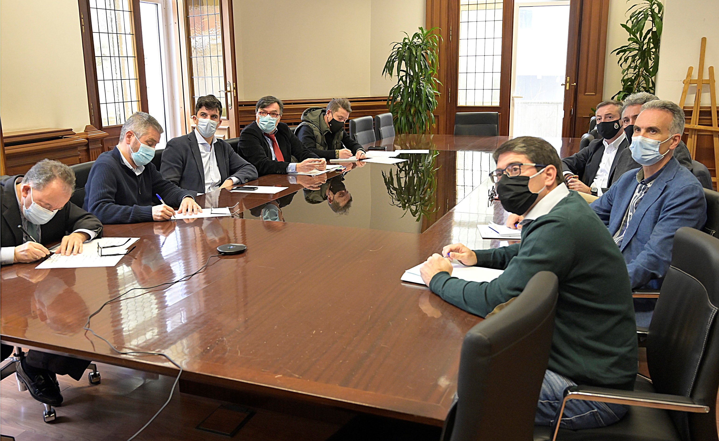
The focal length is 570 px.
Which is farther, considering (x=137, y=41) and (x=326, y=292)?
(x=137, y=41)

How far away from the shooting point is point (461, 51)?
27.9ft

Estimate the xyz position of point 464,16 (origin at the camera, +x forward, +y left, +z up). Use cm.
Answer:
(838, -155, 299)

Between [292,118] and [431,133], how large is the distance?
83.9 inches

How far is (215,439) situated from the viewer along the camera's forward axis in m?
2.18

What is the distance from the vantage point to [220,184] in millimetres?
3822

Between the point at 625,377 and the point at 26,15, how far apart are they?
16.7 feet

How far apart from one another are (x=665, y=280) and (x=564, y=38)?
8.47 metres

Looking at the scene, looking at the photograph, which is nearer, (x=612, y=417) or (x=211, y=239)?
(x=612, y=417)

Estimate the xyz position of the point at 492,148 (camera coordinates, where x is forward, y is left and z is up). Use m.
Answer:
(5.36, -1.25, 0.68)

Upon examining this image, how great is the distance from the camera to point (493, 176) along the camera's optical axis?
175 cm

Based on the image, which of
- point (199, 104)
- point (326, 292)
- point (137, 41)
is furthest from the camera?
point (137, 41)

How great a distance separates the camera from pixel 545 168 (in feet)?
5.23

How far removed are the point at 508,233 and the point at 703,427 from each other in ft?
3.75

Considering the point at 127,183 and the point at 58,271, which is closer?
the point at 58,271

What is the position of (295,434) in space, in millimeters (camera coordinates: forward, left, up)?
(2252, 251, -845)

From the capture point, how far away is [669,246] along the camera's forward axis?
2.07 metres

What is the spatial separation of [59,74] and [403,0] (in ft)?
16.8

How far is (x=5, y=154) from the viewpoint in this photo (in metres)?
4.25

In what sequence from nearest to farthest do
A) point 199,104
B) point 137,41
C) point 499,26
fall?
point 199,104 < point 137,41 < point 499,26

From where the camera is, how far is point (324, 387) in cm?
123

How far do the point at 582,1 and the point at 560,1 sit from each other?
0.79m

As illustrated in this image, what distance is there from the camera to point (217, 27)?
675 cm
